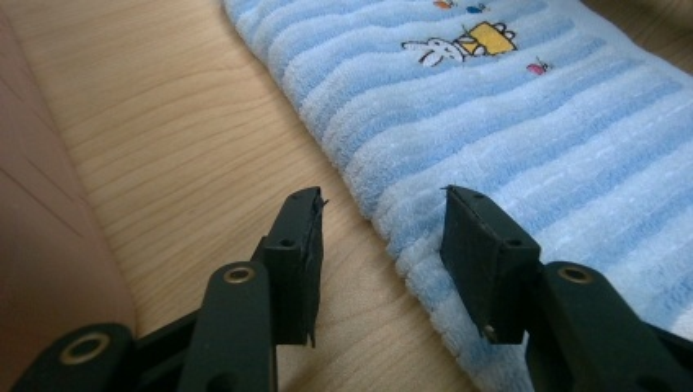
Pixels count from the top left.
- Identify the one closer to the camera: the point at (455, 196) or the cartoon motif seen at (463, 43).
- The nearer one is the point at (455, 196).
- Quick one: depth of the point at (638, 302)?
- The point at (638, 302) sits about 0.093 metres away.
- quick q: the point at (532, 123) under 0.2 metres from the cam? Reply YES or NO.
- YES
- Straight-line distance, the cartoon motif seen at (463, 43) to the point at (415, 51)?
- Roughly 0.028 metres in a straight line.
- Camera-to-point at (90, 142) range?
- I'd estimate 0.148 metres.
